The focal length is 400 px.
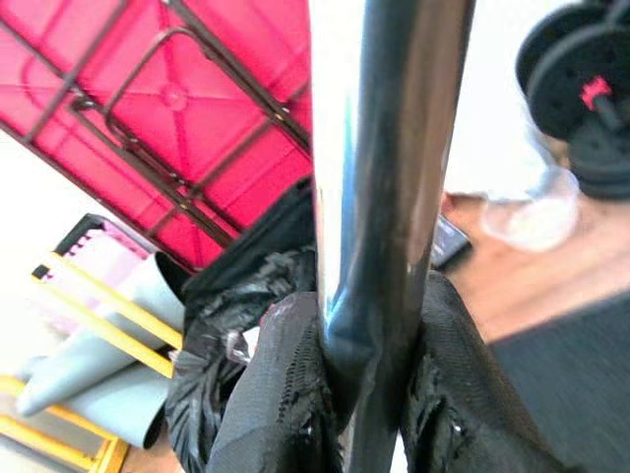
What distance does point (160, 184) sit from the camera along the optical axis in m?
1.076

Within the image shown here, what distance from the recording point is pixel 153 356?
3.709 feet

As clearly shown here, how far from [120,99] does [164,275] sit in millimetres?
507

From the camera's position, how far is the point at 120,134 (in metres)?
1.043

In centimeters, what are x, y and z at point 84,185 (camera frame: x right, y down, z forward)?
(-66.9, -13.5, 116.1)

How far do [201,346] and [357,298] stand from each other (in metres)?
0.868

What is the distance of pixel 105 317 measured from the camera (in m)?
1.117

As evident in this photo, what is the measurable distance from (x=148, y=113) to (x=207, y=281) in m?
0.467

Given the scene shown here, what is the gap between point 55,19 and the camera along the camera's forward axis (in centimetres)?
93.1

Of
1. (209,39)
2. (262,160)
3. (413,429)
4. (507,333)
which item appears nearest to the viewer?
(413,429)

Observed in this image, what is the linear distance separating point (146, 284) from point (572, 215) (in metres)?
1.056

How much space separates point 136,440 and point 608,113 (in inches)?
52.70

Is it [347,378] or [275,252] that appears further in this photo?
[275,252]

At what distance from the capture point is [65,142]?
1.099m

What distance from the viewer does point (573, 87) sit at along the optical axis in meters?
0.712

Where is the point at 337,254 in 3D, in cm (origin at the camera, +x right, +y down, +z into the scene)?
(0.3, 0.3, 6.2)

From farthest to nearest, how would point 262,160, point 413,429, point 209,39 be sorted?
point 262,160, point 209,39, point 413,429

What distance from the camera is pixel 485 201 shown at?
863 mm

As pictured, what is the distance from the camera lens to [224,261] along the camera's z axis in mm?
921

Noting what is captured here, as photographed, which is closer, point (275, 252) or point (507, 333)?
point (507, 333)

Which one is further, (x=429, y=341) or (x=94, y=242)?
(x=94, y=242)

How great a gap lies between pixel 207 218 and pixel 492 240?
75.3cm

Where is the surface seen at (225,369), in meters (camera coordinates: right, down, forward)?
(-0.173, 0.266, 0.780)
